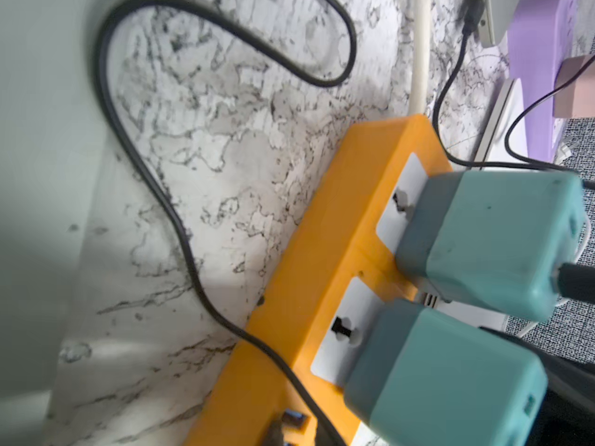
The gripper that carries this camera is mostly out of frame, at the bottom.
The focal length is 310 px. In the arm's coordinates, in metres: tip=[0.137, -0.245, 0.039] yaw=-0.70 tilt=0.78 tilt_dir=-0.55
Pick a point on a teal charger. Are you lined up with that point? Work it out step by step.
Teal charger: pixel (492, 232)
Going straight down, the gripper lands at: (290, 433)
Gap right in the image ≈ 0.065 m
Gap up in the image ≈ 0.051 m
Image right, in the arm's axes = (cos(yaw), sin(yaw)) = (cos(-0.70), sin(-0.70)) = (0.765, -0.644)
Image up, in the arm's axes = (-sin(yaw), cos(yaw)) = (0.644, 0.765)
Move = gap right · image right + gap up · image up = 0.065 · (0.765, -0.644) + 0.051 · (0.644, 0.765) = (0.083, -0.003) m
New position = tip + move = (0.137, -0.245) + (0.083, -0.003) = (0.220, -0.248) m
Distance to move = √(0.083² + (-0.003)²) = 0.083 m
Lined up (within 0.02 m)? 0.083 ≥ 0.02, so no
